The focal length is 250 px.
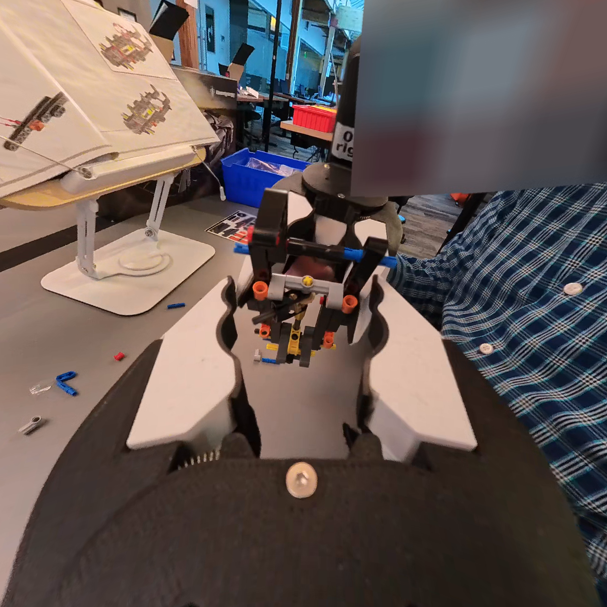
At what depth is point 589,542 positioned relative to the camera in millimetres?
165

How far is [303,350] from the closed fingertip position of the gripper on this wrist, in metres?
0.063

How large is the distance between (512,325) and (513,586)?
0.257 metres

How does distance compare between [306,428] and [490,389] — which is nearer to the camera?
[490,389]

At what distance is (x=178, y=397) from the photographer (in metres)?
0.069

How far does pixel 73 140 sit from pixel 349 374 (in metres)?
0.397

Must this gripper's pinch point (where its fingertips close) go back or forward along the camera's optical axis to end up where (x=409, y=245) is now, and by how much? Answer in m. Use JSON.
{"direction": "forward", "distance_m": 2.342}

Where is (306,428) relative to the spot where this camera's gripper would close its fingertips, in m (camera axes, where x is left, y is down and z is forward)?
(-0.003, 0.155, 0.131)

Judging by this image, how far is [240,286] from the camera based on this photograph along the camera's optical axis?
0.146 m

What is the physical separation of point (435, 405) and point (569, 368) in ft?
0.654

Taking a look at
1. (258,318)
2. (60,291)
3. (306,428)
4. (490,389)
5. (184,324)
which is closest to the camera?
(490,389)

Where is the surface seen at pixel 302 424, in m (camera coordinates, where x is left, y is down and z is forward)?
(0.001, 0.136, 0.286)

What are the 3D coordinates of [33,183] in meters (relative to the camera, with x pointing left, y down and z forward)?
(0.239, -0.107, 0.226)

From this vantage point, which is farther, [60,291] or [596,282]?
[60,291]

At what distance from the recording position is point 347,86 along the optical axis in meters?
0.166

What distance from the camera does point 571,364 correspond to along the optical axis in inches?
7.30

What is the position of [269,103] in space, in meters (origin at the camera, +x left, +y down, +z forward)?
(0.429, -2.525, 3.216)

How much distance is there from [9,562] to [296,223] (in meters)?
0.307

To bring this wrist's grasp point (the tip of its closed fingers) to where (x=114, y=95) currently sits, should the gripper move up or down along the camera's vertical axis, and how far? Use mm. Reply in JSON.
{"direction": "up", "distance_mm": 249}

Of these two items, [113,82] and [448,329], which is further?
[113,82]

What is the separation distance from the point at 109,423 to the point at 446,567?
75 millimetres

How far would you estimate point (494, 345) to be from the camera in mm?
243

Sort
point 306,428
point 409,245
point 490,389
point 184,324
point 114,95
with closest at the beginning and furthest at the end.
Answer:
point 490,389
point 184,324
point 306,428
point 114,95
point 409,245

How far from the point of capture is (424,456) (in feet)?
0.189

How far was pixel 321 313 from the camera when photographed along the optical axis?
0.516ft

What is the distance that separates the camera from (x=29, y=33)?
0.261m

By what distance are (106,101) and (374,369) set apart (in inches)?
17.32
